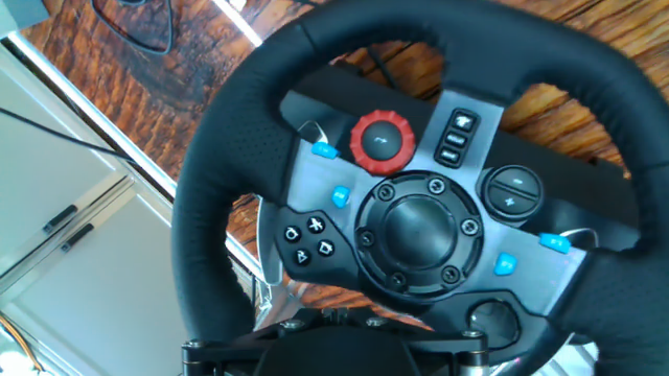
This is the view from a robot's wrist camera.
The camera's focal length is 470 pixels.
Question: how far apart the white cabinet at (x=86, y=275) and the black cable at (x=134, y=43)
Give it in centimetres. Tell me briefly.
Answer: roughly 154 cm

